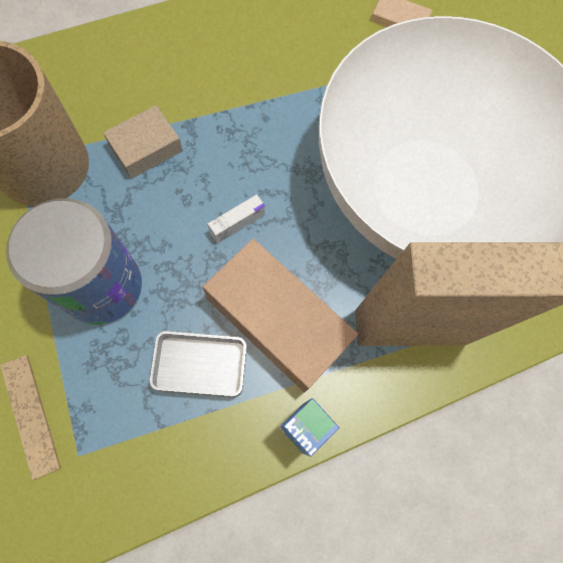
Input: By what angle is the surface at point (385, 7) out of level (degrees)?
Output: Around 0°.
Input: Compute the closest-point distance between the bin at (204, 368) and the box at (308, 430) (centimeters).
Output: Around 4.3 cm.
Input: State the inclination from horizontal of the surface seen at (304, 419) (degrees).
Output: Around 0°.
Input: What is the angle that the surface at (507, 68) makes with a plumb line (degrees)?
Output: Around 22°.
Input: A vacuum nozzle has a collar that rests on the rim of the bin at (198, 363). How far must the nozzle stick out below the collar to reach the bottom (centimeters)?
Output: Around 2.0 cm.
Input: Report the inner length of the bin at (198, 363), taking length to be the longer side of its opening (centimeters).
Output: Around 7.4 cm.
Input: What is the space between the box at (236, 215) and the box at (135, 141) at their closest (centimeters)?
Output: Around 9.0 cm.
